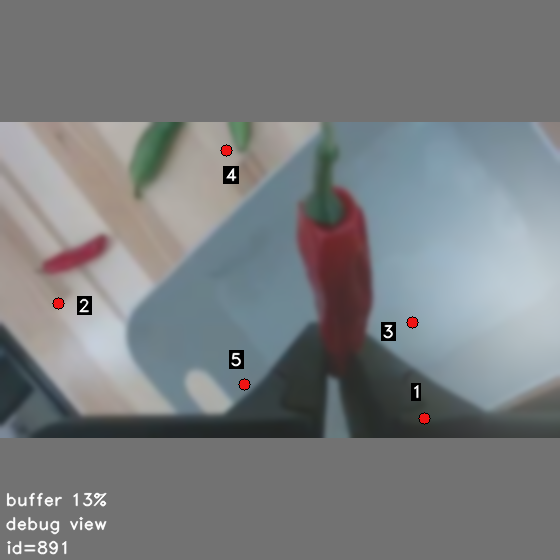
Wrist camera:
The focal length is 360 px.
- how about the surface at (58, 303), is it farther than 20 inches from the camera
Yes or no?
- No
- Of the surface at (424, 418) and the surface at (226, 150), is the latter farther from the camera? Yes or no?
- Yes
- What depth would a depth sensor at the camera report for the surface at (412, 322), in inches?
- About 8.2 inches
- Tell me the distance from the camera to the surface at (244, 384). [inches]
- About 8.3 inches
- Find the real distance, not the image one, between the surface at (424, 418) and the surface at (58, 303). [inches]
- About 11.7 inches
